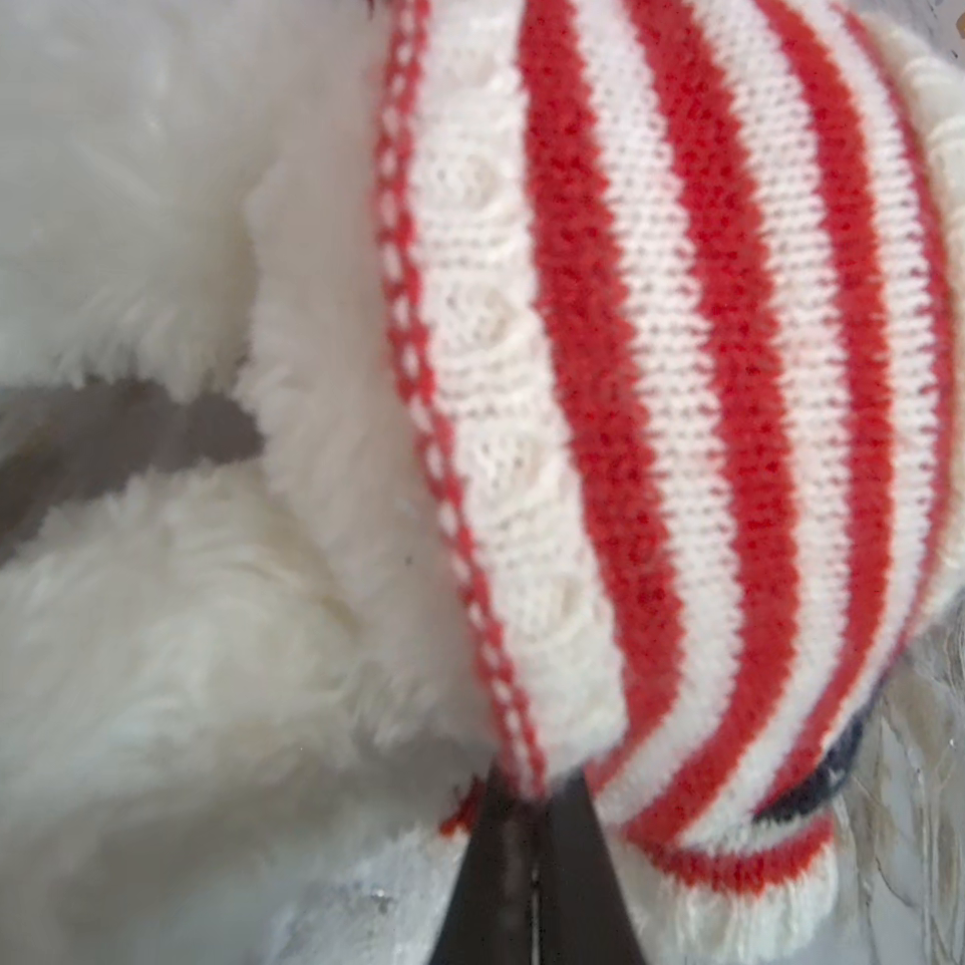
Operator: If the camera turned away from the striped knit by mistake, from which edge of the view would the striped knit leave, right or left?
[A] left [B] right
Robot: [B] right
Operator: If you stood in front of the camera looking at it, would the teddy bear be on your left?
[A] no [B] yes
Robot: [B] yes
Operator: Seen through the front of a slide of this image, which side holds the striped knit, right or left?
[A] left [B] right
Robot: [B] right
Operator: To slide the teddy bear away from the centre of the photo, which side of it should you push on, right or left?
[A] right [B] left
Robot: [B] left
